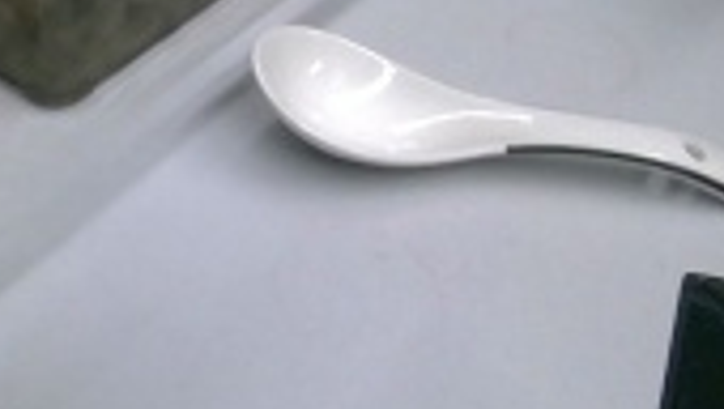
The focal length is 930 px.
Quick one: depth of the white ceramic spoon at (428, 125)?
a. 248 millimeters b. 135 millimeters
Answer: a
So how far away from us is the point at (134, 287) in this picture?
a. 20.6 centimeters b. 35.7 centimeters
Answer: a
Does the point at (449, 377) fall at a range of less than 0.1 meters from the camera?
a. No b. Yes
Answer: a
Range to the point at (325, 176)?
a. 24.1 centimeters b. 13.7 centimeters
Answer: a
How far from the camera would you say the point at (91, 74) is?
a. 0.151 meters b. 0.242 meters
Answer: b
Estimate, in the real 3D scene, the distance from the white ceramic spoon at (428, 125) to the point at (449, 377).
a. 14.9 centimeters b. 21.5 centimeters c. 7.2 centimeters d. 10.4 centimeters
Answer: c
